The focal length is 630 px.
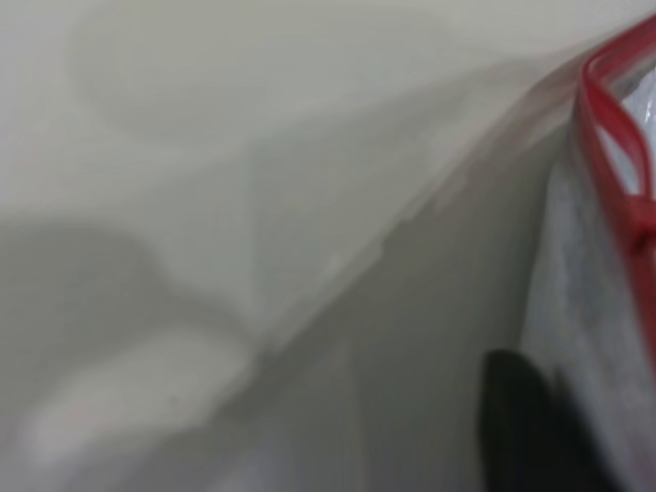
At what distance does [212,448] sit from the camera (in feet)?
0.432

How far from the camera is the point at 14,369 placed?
110mm

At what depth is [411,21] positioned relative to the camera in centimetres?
18.3

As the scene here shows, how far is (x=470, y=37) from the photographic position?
0.195 metres

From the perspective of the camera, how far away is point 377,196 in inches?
6.50

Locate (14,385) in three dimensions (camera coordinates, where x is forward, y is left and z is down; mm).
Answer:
(110, 56, 23)

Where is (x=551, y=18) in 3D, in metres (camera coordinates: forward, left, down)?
(0.226, -0.077, -0.084)

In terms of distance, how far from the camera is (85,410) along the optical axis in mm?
118

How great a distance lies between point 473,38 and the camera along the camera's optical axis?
0.196 metres

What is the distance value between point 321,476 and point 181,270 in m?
0.058

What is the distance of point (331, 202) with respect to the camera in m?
0.156

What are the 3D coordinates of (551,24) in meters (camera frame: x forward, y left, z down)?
(0.226, -0.077, -0.082)

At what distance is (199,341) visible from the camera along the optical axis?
131 millimetres
